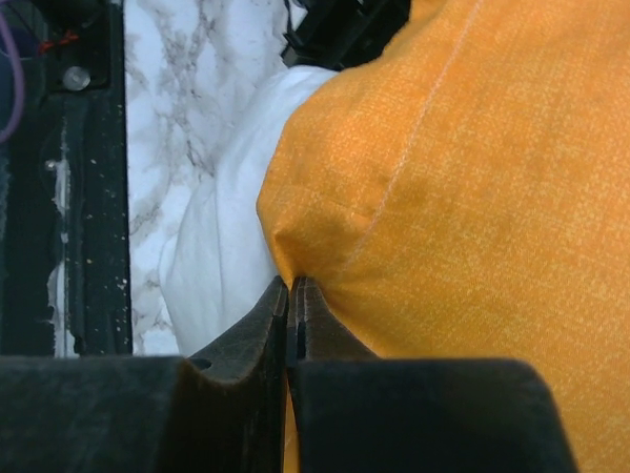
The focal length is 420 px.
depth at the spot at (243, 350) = 82mm
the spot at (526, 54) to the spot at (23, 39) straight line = 548mm
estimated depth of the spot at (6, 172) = 432mm
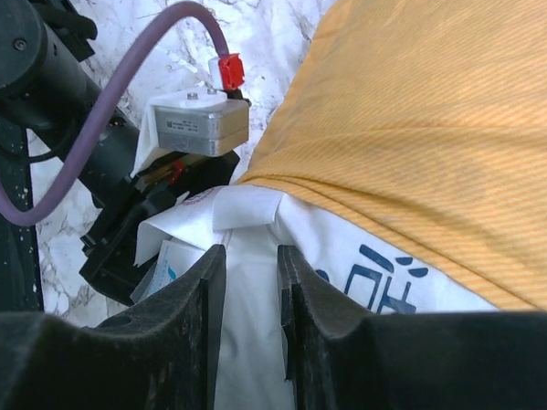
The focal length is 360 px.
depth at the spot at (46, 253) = 325mm
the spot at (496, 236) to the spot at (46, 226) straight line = 356mm
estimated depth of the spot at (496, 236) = 110mm
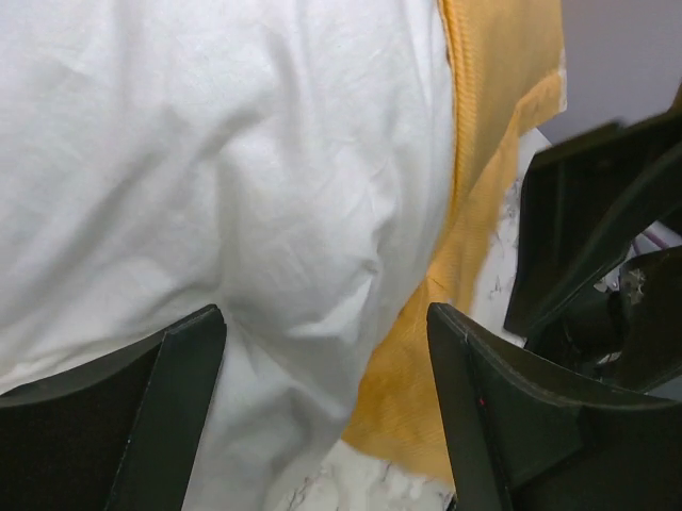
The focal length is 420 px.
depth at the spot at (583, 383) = 77mm
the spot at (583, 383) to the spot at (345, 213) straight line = 78mm
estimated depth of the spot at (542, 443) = 66mm
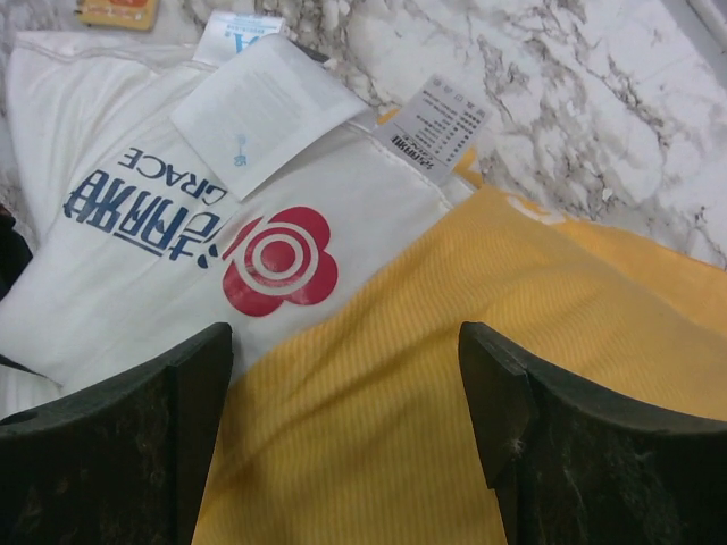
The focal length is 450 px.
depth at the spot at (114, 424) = 76mm
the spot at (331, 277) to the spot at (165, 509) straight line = 85mm
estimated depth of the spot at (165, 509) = 96mm
